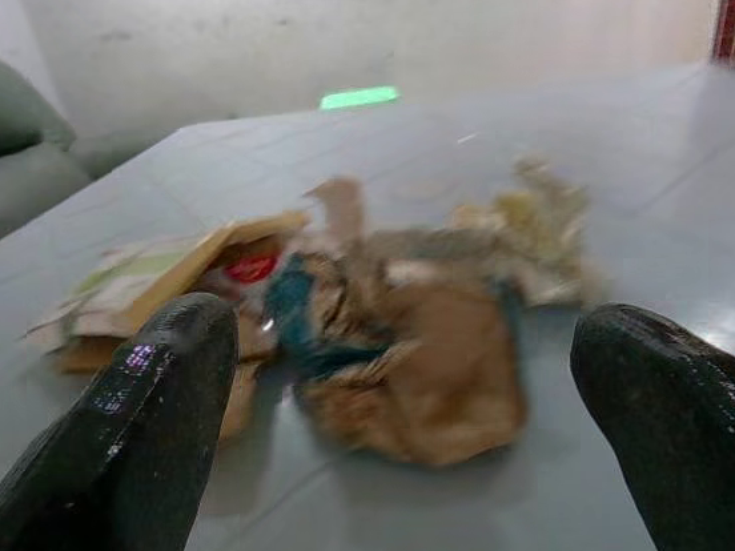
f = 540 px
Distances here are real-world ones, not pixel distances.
How much distance lies between point 723,373 and point 456,179, point to point?
Roughly 0.403 m.
So which is further, point 723,373 or point 554,186?
Point 554,186.
Can you tell if point 456,179 is closer to the camera than point 372,246?
No.
What is the distance between the camera and point 654,232?
Roughly 0.320 m.
Where along the depth axis is point 484,278, counting from the camera?
Roughly 0.269 m.
